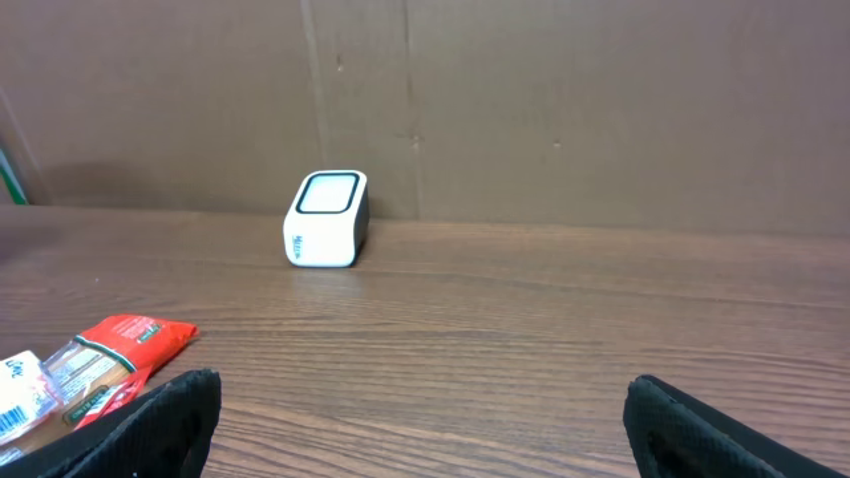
side offset the package at (101, 367) (cm; count left as positive): 26
TCP to the package at (101, 367) along tool axis (cm): 19
